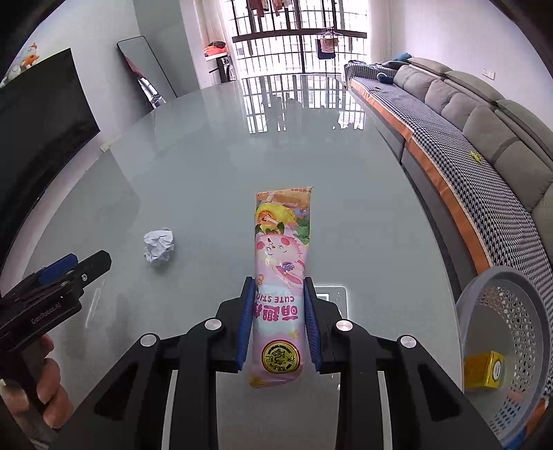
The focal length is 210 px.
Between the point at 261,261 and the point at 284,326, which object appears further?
the point at 261,261

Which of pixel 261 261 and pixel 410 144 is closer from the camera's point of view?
pixel 261 261

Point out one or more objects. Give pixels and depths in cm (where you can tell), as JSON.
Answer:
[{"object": "perforated grey waste basket", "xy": [512, 312]}, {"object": "paper ball", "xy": [159, 246], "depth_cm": 19.4}, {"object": "long pink snack wrapper", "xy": [282, 263], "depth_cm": 11.8}, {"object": "grey sofa", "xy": [484, 114]}, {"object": "yellow box", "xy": [486, 370]}, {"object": "dark screen", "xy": [38, 132]}]

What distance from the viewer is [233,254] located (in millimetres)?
202

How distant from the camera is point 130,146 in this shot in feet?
1.522

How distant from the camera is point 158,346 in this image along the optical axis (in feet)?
0.199

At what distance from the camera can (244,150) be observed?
0.323 meters

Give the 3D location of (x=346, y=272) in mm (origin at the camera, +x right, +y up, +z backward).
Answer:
(61, -34, -182)

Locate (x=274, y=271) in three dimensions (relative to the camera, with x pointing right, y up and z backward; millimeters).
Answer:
(-2, -20, -115)

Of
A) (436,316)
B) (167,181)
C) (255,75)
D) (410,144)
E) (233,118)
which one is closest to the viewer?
(436,316)

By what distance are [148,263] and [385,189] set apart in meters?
0.296

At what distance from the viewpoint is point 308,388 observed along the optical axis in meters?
0.131

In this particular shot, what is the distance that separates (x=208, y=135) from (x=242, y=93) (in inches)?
12.80

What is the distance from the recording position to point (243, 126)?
1.268 feet

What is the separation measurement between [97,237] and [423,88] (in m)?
2.453

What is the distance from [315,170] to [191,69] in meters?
2.173

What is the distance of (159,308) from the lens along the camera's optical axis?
174mm

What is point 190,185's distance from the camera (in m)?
0.281
